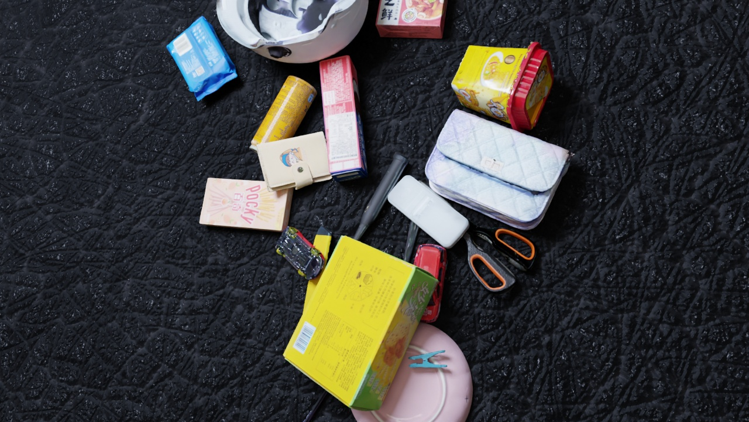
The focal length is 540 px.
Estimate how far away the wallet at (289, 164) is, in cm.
89.9
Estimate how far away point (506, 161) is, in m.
0.778
